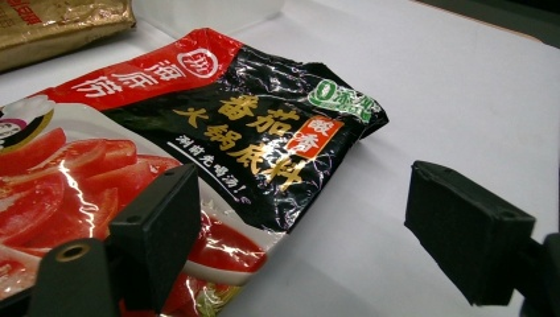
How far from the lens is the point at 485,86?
257 mm

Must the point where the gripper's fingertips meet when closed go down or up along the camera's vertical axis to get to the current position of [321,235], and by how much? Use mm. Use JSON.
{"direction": "down", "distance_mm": 32}

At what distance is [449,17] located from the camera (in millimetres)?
355

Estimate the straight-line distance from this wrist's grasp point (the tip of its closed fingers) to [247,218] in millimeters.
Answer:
27

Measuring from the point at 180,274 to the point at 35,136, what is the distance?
82 mm

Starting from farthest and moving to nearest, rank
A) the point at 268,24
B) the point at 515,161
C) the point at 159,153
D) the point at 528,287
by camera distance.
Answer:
the point at 268,24
the point at 515,161
the point at 159,153
the point at 528,287

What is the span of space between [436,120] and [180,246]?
20.8 centimetres

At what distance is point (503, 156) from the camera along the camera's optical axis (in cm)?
19.8

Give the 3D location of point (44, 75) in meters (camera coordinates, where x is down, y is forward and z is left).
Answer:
(-0.059, 0.204, 0.168)

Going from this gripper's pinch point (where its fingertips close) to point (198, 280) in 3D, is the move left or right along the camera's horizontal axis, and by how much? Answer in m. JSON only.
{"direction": "left", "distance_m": 0.035}

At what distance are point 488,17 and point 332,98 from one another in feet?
5.600

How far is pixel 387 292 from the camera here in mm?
129

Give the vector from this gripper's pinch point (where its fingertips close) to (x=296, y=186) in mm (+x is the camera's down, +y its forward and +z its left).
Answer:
(6, 13, 1)

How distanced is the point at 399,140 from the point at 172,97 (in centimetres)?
14.8

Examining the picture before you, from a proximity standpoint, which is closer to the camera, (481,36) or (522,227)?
(522,227)

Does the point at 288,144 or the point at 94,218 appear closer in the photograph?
the point at 94,218

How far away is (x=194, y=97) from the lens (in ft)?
0.536

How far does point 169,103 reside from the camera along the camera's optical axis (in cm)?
15.0

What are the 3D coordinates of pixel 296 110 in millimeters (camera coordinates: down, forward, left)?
(-27, 160, -9)

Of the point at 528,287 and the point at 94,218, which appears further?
the point at 94,218

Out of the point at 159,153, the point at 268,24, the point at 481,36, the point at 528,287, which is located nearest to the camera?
the point at 528,287

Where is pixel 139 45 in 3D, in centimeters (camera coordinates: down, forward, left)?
(-9.6, 24.2, 11.9)

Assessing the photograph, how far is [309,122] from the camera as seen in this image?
0.495 ft

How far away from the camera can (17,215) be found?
3.49 inches

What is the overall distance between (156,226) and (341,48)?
25.6 centimetres

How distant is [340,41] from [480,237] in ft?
0.837

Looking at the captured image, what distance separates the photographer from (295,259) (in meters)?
0.134
